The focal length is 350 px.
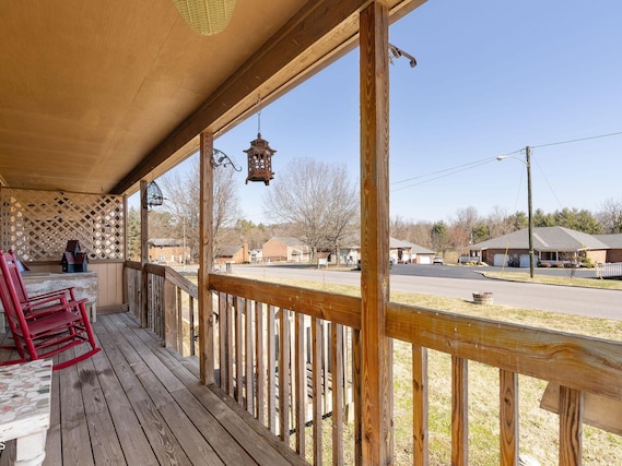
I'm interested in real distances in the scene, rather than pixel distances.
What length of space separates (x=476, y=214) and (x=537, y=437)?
3189 millimetres

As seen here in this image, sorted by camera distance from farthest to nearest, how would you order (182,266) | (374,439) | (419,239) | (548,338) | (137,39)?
(182,266) → (419,239) → (137,39) → (374,439) → (548,338)

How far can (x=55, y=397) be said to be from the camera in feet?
8.01

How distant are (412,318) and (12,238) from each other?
6444 millimetres

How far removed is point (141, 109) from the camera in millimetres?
2724

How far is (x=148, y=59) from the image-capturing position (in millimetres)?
1978

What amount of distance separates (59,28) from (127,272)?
4.56 metres

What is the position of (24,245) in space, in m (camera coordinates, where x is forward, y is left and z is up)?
(5.43, 4.59, -0.19)

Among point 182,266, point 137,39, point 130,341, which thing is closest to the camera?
point 137,39

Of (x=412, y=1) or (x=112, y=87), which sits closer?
(x=412, y=1)

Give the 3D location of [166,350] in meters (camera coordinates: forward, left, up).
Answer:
(3.53, 1.48, -1.21)

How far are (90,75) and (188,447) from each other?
2.30m

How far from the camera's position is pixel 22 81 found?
2.19 metres

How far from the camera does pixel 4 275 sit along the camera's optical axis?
104 inches

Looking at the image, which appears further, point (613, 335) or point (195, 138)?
point (195, 138)

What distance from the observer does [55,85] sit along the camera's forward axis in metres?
2.27

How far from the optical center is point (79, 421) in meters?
2.13

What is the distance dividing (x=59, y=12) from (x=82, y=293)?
13.9 feet

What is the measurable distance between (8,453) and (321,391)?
5.73 ft

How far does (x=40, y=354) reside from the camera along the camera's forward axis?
3.38 metres

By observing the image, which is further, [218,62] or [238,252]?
[238,252]

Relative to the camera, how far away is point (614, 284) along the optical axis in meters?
1.58

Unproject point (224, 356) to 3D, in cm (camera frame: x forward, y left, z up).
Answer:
(259, 65, -92)
